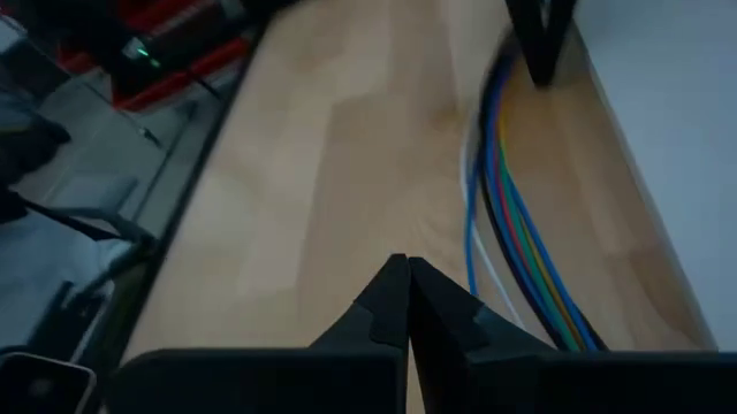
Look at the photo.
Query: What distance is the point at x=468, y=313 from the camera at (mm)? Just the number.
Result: 71
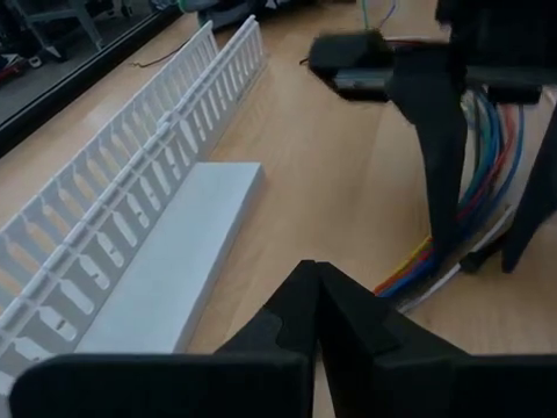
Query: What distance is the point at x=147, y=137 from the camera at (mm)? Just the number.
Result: 293
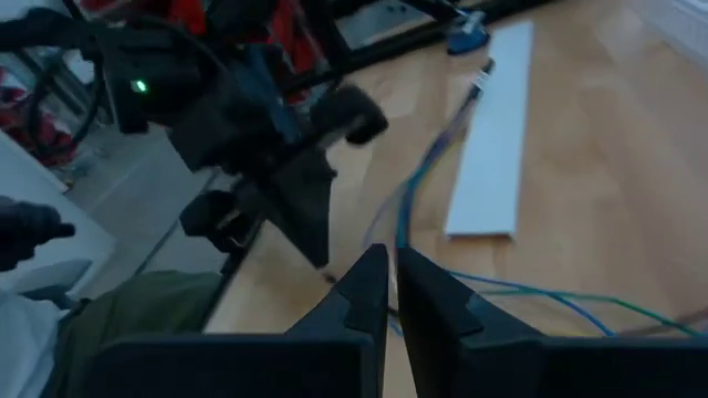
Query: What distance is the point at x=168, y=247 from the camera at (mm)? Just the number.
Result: 2073
